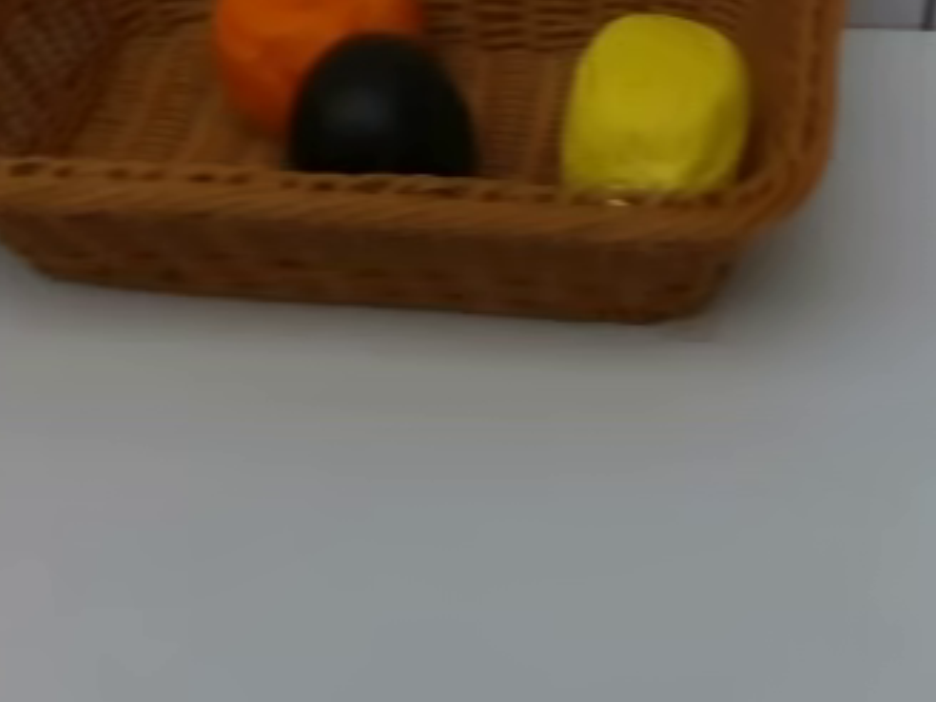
Width-wise, the yellow lemon comes in at 0.055 metres.
Width-wise, the dark round fruit comes in at 0.052 metres.
The estimated depth of the orange-tan basket from the camera is 0.524 metres.
